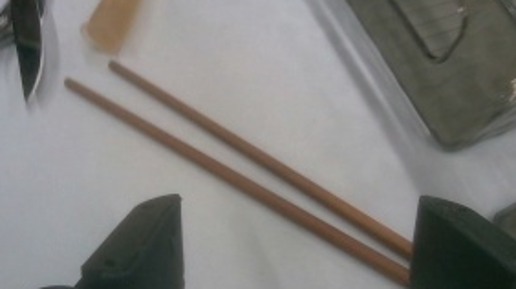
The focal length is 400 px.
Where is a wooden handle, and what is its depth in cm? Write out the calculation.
Location: (107, 28)
Endpoints: (100, 1), (132, 16)
Size in the image = √((132 − 100)² + (16 − 1)²) = 35 px
Physical size ≈ 2.0 cm
Depth = focal length × physical size ÷ size in the image = 400 × 2.0 ÷ 35 = 22.9 cm
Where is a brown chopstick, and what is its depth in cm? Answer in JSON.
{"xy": [394, 242], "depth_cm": 18.5}
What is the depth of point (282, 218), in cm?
18.7
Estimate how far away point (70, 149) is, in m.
0.192
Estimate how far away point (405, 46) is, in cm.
20.3
